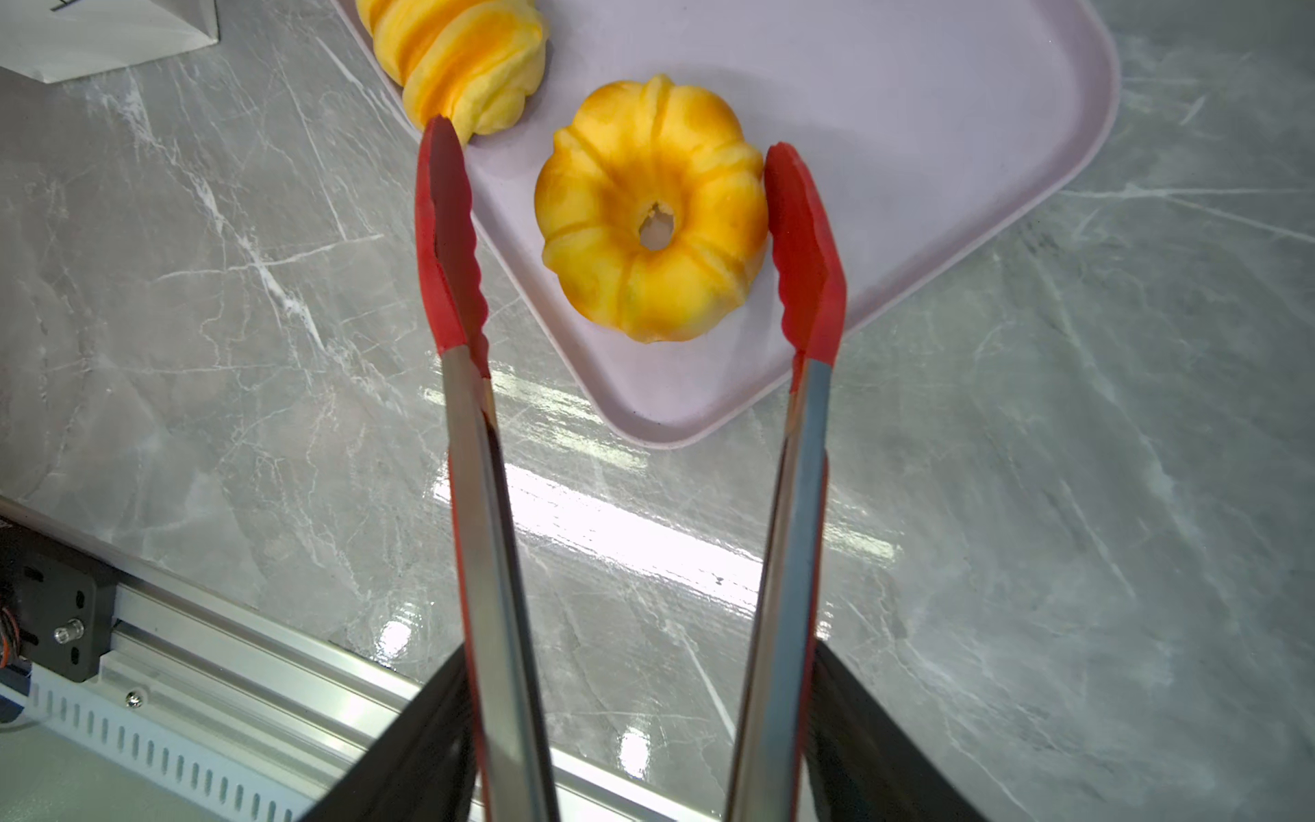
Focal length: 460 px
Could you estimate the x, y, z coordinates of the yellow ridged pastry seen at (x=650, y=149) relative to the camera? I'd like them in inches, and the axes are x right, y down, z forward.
(0.1, -3.1, 6.1)
